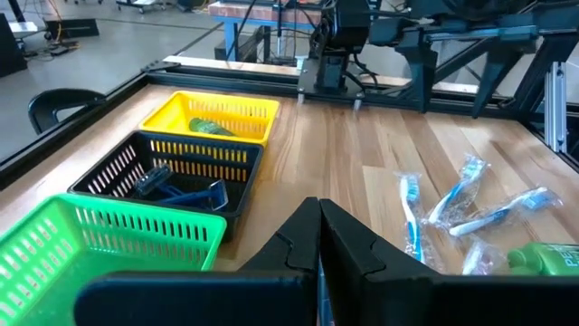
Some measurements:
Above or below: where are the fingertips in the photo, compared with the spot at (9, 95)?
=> Below.
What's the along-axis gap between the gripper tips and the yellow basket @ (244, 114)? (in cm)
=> 33.8 centimeters.
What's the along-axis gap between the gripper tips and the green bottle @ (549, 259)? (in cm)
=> 12.0 centimeters.
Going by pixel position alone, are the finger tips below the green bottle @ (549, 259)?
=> No.
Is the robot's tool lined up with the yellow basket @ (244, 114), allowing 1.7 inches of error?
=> No.
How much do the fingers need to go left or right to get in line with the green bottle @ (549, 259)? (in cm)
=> 22.1 centimeters right.
